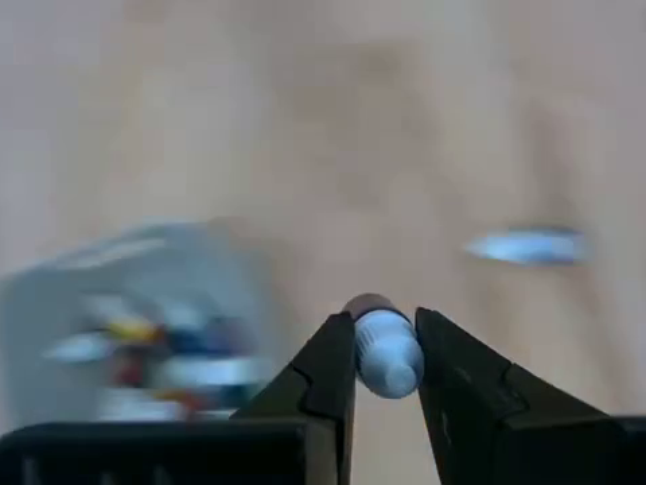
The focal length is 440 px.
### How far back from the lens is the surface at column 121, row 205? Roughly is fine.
Estimated at 31 cm.

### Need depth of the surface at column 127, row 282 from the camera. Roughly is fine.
Its depth is about 30 cm.

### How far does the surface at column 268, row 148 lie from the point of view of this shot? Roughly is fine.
About 29 cm from the camera.

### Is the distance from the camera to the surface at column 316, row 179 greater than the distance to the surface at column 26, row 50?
no

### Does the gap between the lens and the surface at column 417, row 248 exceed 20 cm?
yes

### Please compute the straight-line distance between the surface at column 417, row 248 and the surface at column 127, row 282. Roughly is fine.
Somewhere around 20 cm.

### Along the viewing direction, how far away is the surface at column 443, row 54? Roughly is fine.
Looks like 27 cm.

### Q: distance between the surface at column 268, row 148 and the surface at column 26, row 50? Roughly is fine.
approx 22 cm

